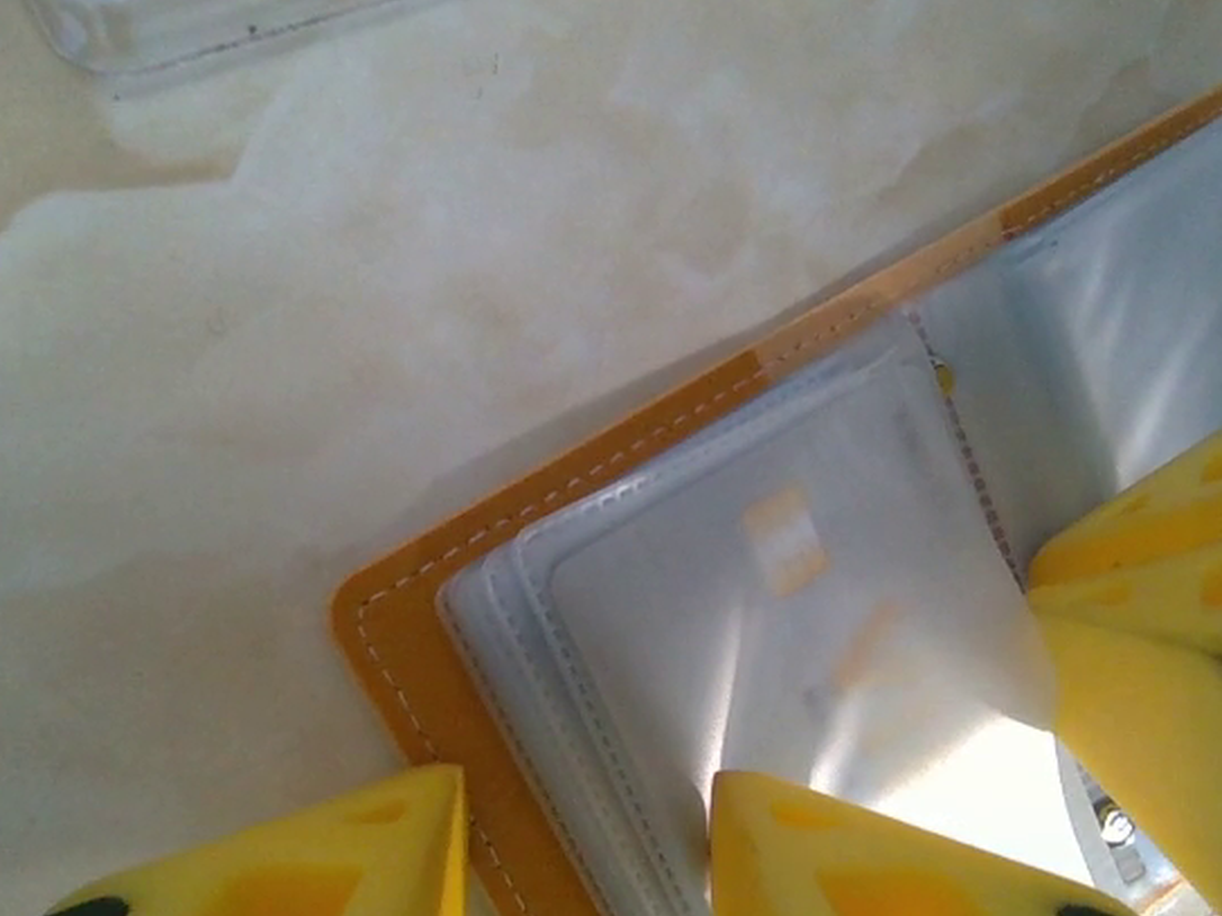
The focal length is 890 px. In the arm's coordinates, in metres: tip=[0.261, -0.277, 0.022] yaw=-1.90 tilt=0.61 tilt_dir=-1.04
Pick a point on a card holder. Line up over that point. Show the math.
Card holder: at (383, 642)
Going straight down, the gripper lands at: (570, 799)
Offset right in the picture ~ -0.020 m
Offset up in the picture ~ 0.019 m
Picture right, in the arm's axes = (cos(yaw), sin(yaw)) = (cos(-1.90), sin(-1.90)) = (-0.323, -0.946)
Picture up, in the arm's axes = (-sin(yaw), cos(yaw)) = (0.946, -0.323)
Move = offset right * picture right + offset up * picture up = -0.020 * (-0.323, -0.946) + 0.019 * (0.946, -0.323) = (0.024, 0.013) m
New position = tip + move = (0.261, -0.277) + (0.024, 0.013) = (0.285, -0.264) m
Length of the move = sqrt(0.024**2 + 0.013**2) = 0.027 m
Lined up before moving (within 0.02 m)? 0.027 >= 0.02, so no
